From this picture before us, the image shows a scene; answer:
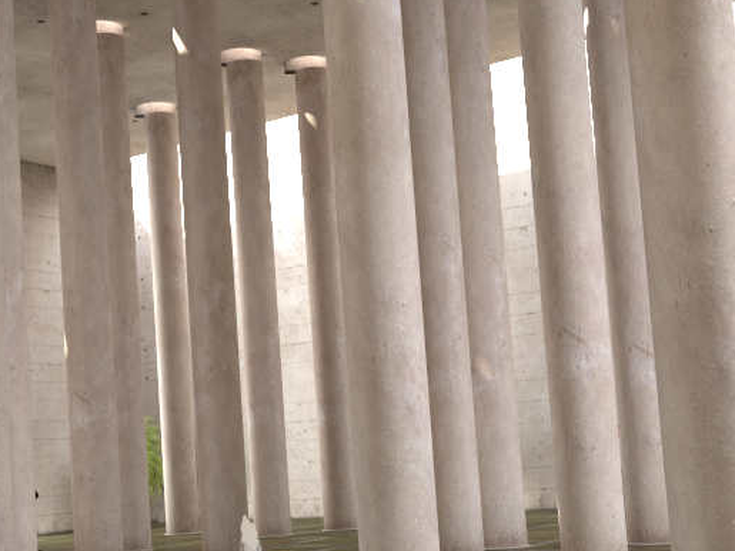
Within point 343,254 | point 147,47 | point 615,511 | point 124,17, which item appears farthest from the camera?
point 147,47

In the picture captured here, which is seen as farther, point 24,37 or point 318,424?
point 318,424

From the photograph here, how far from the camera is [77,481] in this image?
20.4m

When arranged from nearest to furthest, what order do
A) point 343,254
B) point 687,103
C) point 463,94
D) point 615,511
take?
point 687,103, point 343,254, point 615,511, point 463,94

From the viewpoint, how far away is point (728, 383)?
9.21 m

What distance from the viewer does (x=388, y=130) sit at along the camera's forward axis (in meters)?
12.7

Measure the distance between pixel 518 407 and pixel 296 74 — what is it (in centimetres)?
953

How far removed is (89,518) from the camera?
66.5ft

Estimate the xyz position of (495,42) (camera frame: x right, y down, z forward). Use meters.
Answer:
(2.82, -5.14, 28.61)

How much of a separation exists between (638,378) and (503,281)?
2.66 metres

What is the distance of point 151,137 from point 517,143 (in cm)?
893

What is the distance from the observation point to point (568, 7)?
16.1 m

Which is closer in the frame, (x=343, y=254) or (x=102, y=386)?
(x=343, y=254)

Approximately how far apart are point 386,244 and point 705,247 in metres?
3.89

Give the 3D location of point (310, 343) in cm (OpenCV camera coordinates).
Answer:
(-155, 184, 3417)

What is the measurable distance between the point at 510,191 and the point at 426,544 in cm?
1995

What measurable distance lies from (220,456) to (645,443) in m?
6.79

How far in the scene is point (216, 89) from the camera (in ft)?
70.8

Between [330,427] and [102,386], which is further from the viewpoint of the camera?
[330,427]

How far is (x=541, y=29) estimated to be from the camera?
16.1 meters

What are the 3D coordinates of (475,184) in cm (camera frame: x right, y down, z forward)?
(168, -140, 1999)

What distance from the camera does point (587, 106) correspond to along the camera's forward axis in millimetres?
16044

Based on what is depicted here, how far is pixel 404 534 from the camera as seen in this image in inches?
477
